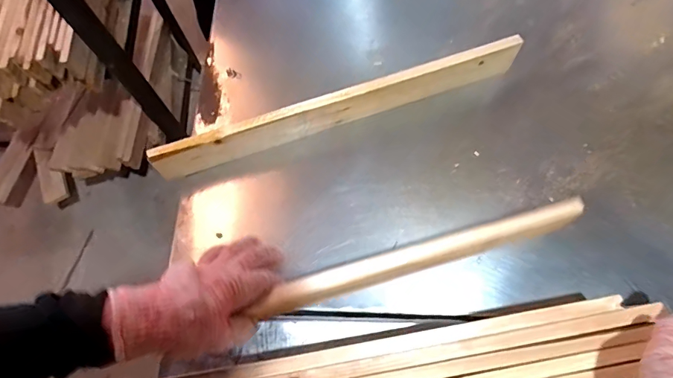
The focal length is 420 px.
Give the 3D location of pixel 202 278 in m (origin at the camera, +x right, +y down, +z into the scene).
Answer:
(-0.114, 0.077, 0.360)

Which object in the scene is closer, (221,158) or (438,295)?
(438,295)

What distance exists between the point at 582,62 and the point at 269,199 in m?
0.48

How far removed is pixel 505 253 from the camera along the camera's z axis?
51.3 cm

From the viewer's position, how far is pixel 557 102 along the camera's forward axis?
58.0 cm

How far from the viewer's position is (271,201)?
21.53 inches

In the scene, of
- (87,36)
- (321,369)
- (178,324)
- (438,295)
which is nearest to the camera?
(178,324)

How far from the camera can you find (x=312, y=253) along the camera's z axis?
523mm

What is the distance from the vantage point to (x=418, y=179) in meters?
0.54

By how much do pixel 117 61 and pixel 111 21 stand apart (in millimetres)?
107

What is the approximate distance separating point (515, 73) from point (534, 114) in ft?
0.23

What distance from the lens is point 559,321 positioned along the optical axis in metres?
0.41

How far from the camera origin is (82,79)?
880 mm

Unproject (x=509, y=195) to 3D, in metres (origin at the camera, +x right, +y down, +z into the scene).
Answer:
(0.216, 0.008, 0.526)

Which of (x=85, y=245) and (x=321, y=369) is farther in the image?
(x=85, y=245)

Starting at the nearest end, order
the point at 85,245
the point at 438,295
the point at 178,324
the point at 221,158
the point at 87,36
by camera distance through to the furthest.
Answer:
the point at 178,324 < the point at 438,295 < the point at 221,158 < the point at 87,36 < the point at 85,245

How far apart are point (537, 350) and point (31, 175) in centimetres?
140.3

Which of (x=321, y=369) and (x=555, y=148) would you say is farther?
(x=555, y=148)

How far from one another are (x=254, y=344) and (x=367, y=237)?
0.18 m

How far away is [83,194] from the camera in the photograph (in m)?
1.32

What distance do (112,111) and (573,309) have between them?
3.977 ft

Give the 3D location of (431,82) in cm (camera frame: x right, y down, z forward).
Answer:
(12.5, -14.0, 55.6)

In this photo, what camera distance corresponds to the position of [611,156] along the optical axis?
0.54 metres
